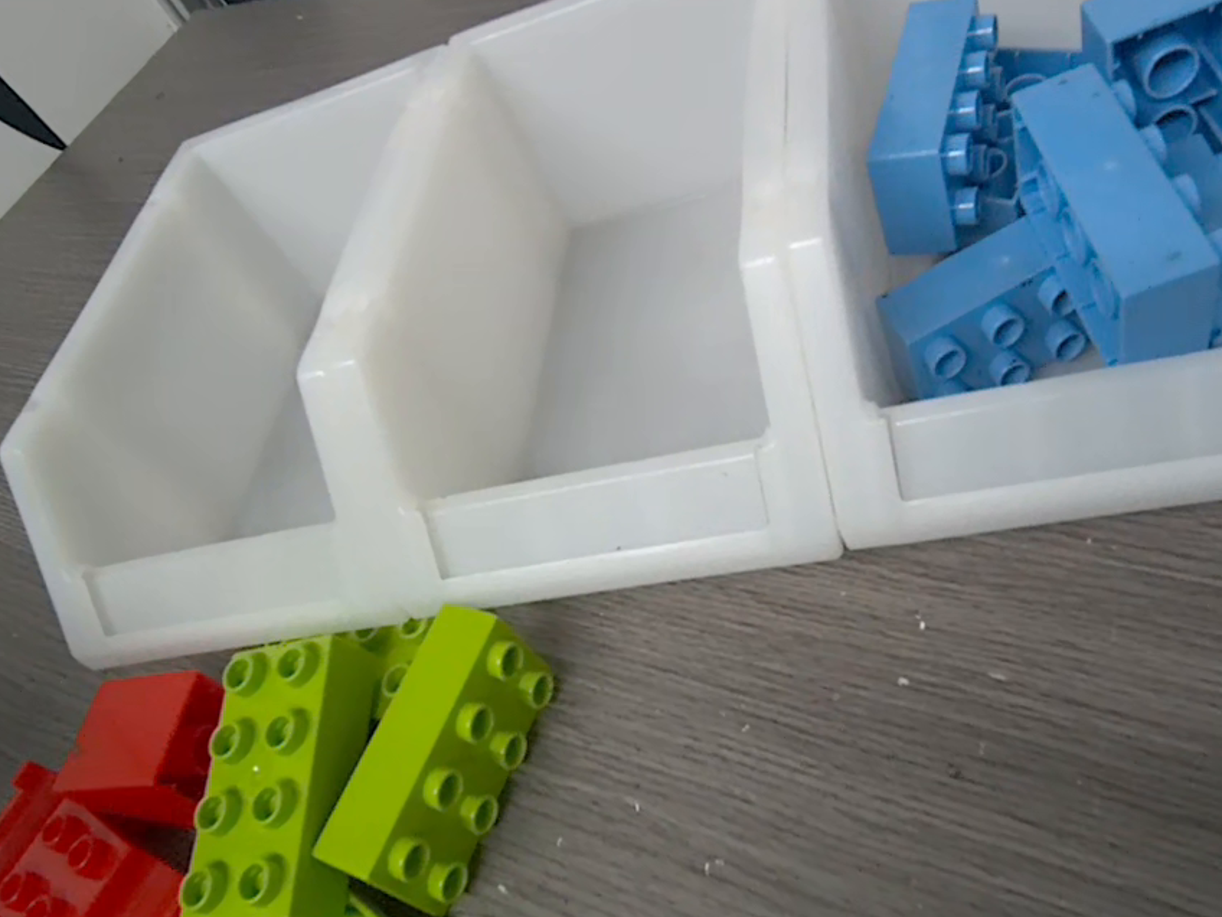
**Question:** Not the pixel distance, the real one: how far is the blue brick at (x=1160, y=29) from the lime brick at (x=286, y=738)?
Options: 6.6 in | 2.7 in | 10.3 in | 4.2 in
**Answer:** 10.3 in

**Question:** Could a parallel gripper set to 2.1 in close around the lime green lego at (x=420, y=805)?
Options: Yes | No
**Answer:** Yes

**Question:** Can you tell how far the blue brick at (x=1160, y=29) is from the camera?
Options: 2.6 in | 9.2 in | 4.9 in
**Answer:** 9.2 in

